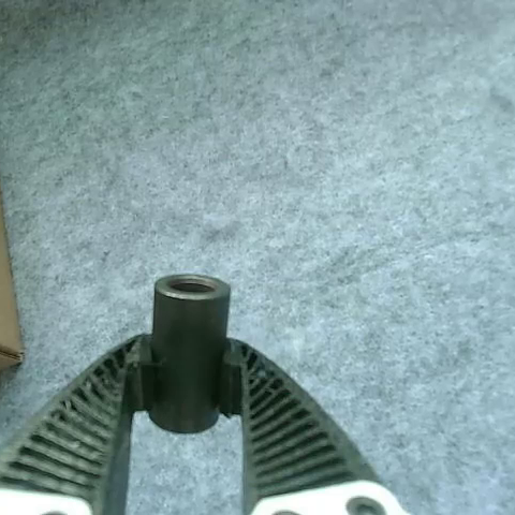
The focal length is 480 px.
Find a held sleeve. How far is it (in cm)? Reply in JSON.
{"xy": [191, 321], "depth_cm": 10.8}
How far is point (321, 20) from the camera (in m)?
0.241
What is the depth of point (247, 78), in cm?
23.8
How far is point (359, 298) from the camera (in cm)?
17.9
